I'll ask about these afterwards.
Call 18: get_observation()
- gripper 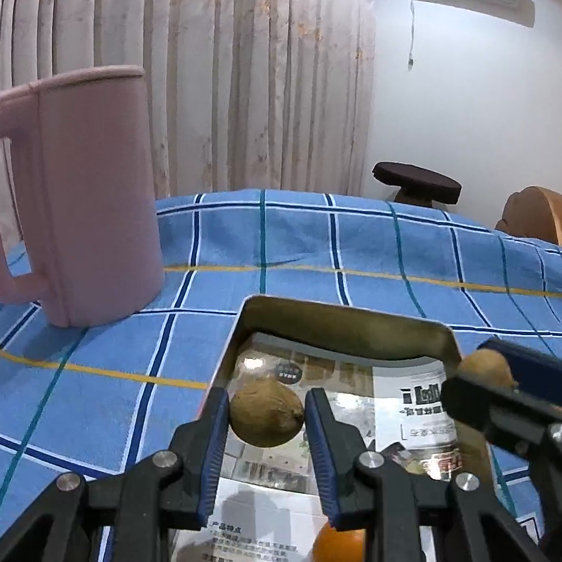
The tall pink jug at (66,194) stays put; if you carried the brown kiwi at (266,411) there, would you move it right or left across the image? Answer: Left
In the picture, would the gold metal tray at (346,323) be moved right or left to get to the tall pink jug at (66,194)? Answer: Left
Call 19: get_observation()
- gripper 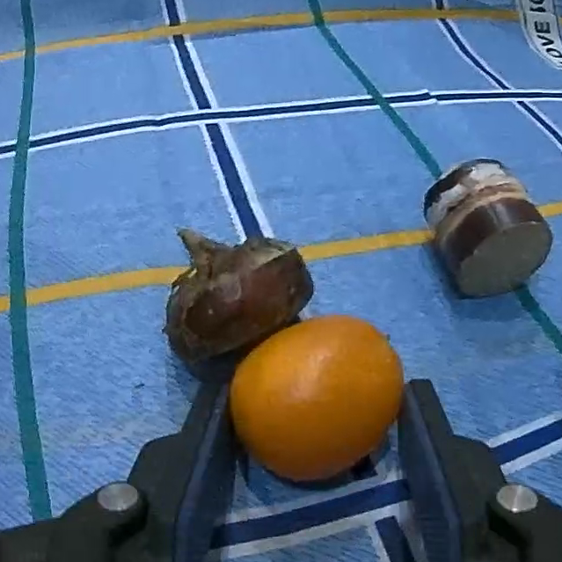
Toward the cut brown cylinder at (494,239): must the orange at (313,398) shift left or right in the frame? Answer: Right
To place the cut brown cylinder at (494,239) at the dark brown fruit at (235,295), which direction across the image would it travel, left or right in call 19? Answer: Left
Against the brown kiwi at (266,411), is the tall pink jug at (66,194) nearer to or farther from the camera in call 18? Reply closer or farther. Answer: Farther
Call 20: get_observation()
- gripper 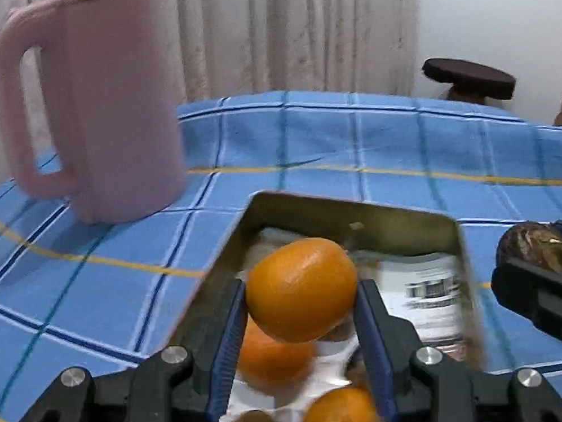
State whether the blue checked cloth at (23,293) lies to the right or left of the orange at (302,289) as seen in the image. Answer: Left
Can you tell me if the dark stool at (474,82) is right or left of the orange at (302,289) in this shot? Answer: Right
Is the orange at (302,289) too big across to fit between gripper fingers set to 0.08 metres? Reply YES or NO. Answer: NO
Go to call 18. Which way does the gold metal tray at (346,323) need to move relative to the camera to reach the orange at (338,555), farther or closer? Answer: Closer
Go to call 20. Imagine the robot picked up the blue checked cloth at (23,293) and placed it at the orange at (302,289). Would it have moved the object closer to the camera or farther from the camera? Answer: Closer
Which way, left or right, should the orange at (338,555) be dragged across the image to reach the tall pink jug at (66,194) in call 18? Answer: Left
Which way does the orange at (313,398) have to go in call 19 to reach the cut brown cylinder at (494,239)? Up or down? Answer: Up
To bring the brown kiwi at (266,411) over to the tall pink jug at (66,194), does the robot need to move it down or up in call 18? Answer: Up
